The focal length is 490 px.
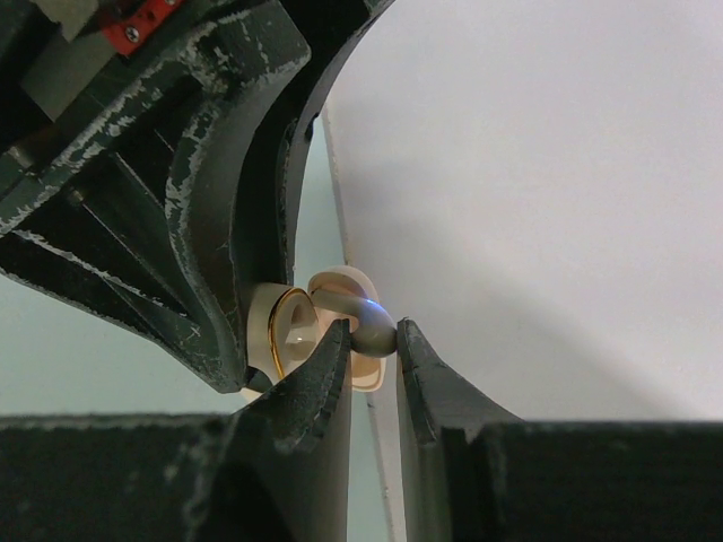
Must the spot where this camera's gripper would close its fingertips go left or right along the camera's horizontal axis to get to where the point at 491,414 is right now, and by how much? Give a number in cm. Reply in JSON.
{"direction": "right", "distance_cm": 1.7}

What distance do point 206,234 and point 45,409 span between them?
1.225 feet

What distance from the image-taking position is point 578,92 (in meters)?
0.505

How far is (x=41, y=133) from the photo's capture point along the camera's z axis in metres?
0.086

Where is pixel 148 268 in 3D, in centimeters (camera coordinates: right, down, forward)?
(-5.4, -0.1, 12.4)

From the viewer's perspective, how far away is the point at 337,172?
701 mm

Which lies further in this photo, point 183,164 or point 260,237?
point 260,237

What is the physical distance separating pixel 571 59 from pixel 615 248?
20.6cm

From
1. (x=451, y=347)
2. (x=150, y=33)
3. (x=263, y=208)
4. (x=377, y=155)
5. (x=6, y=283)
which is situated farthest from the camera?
(x=377, y=155)

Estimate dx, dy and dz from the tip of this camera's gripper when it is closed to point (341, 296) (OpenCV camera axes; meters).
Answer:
(-0.010, -0.010, 0.002)

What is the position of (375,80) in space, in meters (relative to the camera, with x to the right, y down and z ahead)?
(0.019, -0.254, 0.648)

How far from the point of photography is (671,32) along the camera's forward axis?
44.7 cm

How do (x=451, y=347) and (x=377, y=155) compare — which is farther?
(x=377, y=155)

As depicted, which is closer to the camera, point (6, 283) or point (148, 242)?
point (148, 242)

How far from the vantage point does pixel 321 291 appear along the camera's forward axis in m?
0.155

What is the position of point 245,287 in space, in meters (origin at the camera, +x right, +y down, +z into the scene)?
(-0.035, 0.005, 0.148)

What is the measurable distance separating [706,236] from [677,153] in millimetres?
86

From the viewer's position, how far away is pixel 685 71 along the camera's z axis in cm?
44.4

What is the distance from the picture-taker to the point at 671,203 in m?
0.469

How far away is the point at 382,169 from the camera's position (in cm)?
66.2

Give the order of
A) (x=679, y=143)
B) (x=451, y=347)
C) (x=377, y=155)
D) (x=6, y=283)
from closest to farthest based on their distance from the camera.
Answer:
(x=6, y=283), (x=679, y=143), (x=451, y=347), (x=377, y=155)

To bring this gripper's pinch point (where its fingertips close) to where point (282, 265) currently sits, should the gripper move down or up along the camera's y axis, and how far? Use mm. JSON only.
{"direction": "up", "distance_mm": 19}

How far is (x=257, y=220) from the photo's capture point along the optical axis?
142 millimetres

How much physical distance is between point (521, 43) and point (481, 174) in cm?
14.9

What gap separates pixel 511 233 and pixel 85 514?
0.578 meters

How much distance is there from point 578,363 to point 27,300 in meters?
0.540

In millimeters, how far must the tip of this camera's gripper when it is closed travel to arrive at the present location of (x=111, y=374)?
360
